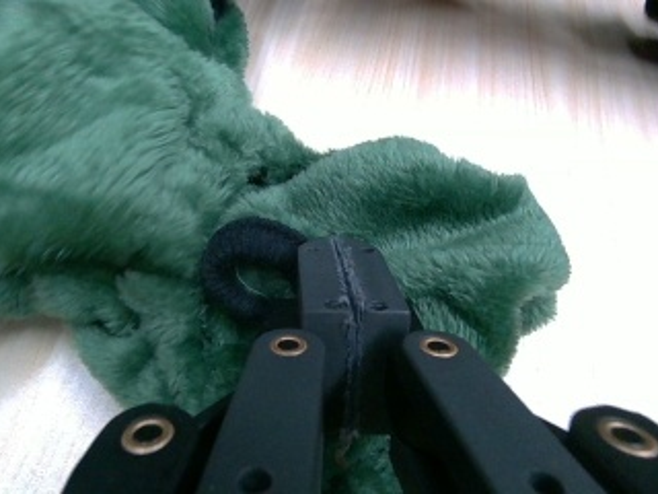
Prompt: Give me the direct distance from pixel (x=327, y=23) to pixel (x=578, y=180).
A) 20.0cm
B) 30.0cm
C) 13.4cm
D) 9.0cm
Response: C)

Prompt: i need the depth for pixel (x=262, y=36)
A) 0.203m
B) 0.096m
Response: A)

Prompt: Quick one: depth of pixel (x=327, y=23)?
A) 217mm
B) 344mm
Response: A)

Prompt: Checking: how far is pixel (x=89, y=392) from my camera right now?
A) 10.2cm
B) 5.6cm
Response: A)

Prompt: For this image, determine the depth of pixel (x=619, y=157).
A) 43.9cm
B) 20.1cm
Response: B)

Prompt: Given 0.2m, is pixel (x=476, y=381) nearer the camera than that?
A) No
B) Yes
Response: B)

